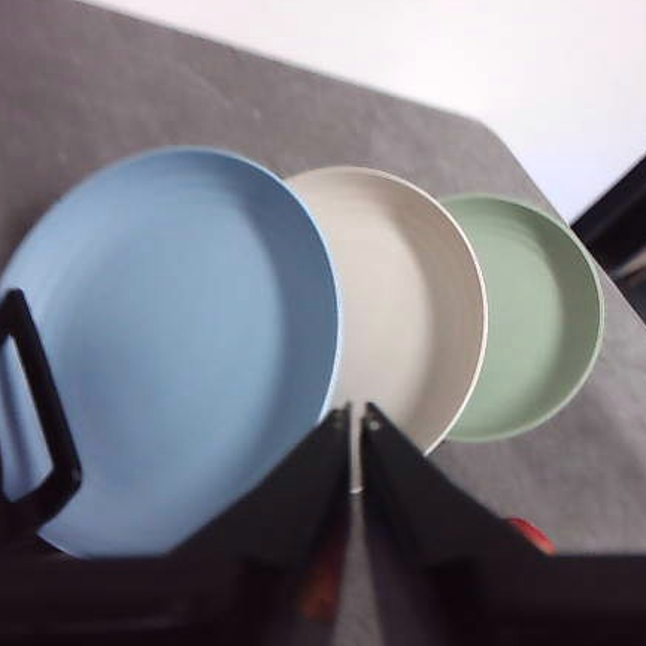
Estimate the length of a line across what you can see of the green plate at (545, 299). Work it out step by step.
Physical size ≈ 17.7 cm
Opposite edges: (521, 203), (528, 428)
Size in pixels = √((528 − 521)² + (428 − 203)²) = 225 px
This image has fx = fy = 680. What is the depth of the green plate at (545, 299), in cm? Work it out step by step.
Depth = focal length × physical size / size in pixels = 680 × 17.7 / 225 = 53.5 cm
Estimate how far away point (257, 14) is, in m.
0.783
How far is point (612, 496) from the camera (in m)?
0.657
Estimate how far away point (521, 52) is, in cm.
104.6
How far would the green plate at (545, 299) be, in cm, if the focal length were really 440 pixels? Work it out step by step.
Depth = focal length × physical size / size in pixels = 440 × 17.7 / 225 = 34.6 cm
